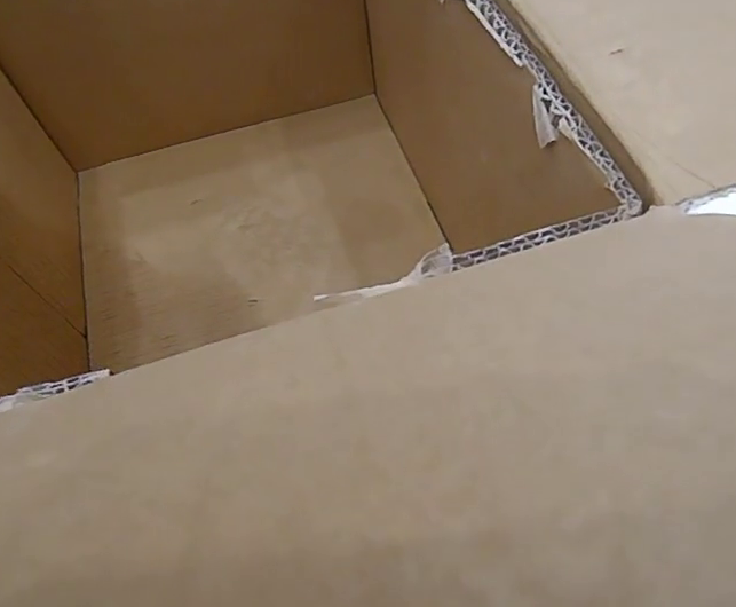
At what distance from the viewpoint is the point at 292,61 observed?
396 mm

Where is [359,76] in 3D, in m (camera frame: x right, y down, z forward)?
(-0.008, -0.158, 0.413)

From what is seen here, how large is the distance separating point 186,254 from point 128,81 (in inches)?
4.66

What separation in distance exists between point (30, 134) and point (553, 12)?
12.46 inches

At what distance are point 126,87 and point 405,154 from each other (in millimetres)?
181

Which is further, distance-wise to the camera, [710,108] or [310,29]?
[310,29]

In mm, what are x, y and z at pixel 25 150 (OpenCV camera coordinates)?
(-199, -86, 350)

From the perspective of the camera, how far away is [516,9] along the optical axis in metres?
0.188

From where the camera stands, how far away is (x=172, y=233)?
0.372m

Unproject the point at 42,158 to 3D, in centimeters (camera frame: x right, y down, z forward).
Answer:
(-20.0, -8.6, 37.0)

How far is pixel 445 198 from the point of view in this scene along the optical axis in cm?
31.4

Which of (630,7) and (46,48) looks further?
(46,48)

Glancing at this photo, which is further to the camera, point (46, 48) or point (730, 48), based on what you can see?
point (46, 48)

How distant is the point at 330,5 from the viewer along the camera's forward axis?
375mm

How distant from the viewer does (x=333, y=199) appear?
0.367 meters

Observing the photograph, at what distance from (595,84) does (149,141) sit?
335mm

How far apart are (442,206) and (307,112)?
15.4 centimetres

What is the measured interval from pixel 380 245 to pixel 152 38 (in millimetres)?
188

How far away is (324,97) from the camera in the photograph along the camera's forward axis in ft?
1.377

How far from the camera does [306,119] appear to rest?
1.367 feet

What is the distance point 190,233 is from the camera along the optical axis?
14.52 inches
